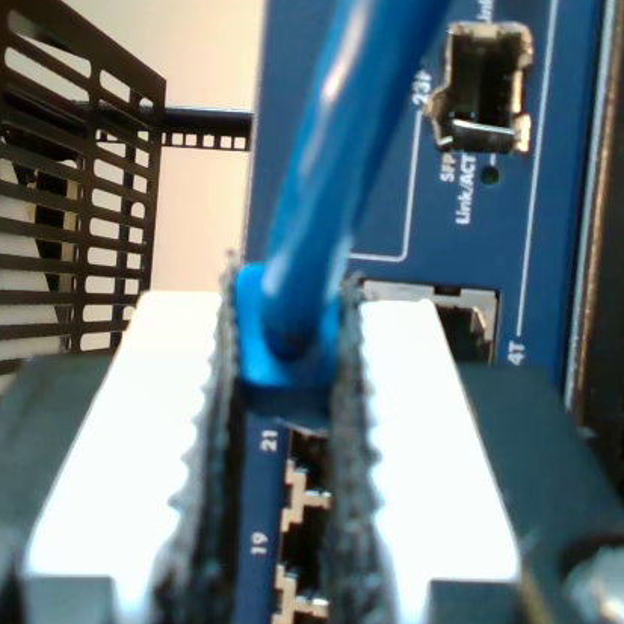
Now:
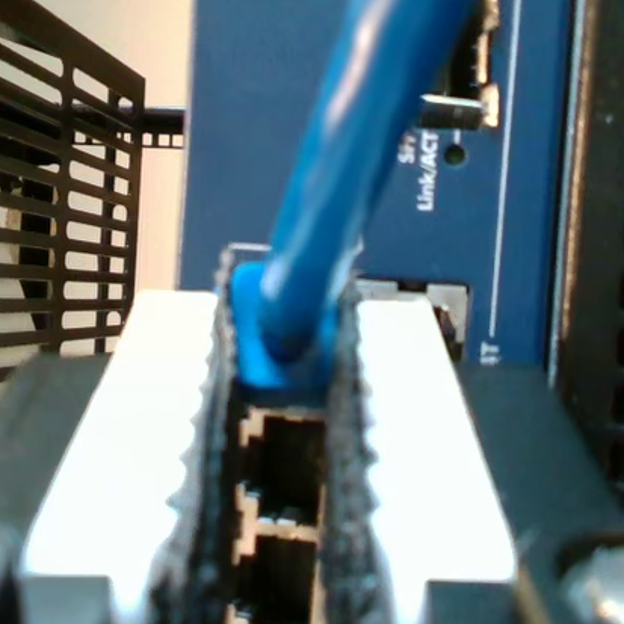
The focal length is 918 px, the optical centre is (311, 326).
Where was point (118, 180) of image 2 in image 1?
[137, 178]
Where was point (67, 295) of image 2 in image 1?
[88, 289]
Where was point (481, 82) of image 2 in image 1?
[514, 112]
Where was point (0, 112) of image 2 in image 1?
[33, 112]
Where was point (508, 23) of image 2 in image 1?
[540, 61]
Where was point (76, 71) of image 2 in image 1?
[102, 73]
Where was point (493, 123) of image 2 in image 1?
[524, 148]
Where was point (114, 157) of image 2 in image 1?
[133, 156]
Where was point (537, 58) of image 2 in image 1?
[565, 93]
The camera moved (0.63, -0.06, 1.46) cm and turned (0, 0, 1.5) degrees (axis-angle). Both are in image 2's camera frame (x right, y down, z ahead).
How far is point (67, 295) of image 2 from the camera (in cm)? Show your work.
Match in image 1: (88, 289)
Lens distortion: small
Corrected for the turn = (88, 289) rotated by (0, 0, -1.5) degrees = (87, 295)
Shift in x = 87 − 67 = 20 px
Pixels from centre = 87 − 311 = -224 px
Depth = (focal length × move right − pixels from centre × move ahead) / shift = (918 × 0.63 − (-224) × 1.46) / 20 = (578.34 − (-327.04)) / 20 = 905.38 / 20 = 45.3 cm
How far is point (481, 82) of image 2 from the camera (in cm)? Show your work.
Match in image 1: (514, 112)
Lens distortion: small
Corrected for the turn = (514, 112) rotated by (0, 0, -1.5) degrees = (508, 107)
Shift in x = 508 − 481 = 27 px
Pixels from centre = 508 − 311 = 197 px
Depth = (focal length × move right − pixels from centre × move ahead) / shift = (918 × 0.63 − 197 × 1.46) / 27 = (578.34 − 287.62) / 27 = 290.72 / 27 = 10.8 cm
